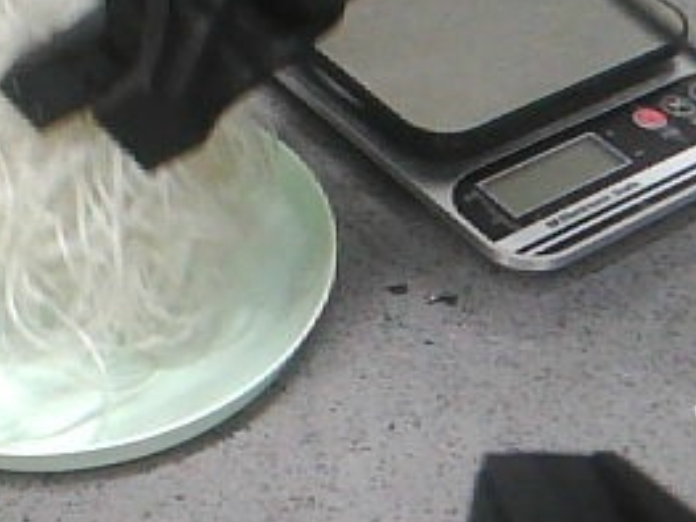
the scale near (488, 38) or the vermicelli near (14, 184) nearer to camera
Answer:
vermicelli
Depth ordering question: the surface at (70, 41) in front of the plate near (276, 319) relative to the camera? (Y/N)
Answer:
Y.
The plate near (276, 319) is how far from the surface at (136, 488) (m)? Leave out the unit.
Answer:
0.073
Who's farther from the camera here, the surface at (443, 441) or the surface at (165, 30)?
Answer:
surface at (443, 441)
Which one is closer to the lens, the surface at (289, 208) or the surface at (133, 441), in this image?
Answer:
surface at (133, 441)
Find the distance between the surface at (136, 488) and the camera. [m] Leave out the unit.
Answer:
0.386
Distance of the scale near (488, 38) relative to the vermicelli near (14, 184) (m)? Leave out the unit.
Answer:
0.205
